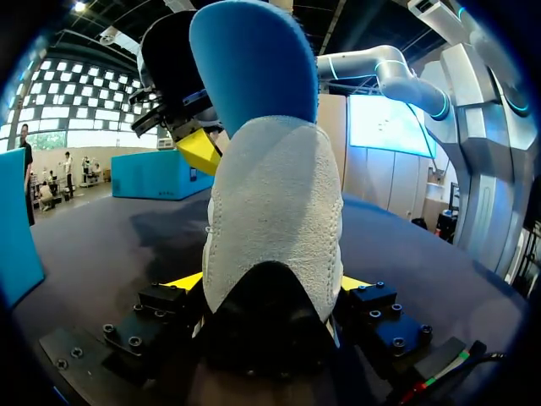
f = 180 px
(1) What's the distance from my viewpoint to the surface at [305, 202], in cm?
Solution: About 7.9cm.
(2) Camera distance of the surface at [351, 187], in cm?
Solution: About 213.6cm.
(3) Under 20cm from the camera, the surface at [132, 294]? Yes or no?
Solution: Yes.
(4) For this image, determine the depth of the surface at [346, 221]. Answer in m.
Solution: About 0.370m.
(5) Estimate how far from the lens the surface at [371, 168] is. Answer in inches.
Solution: About 82.0in.
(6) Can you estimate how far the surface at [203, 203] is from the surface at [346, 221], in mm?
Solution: About 355mm.
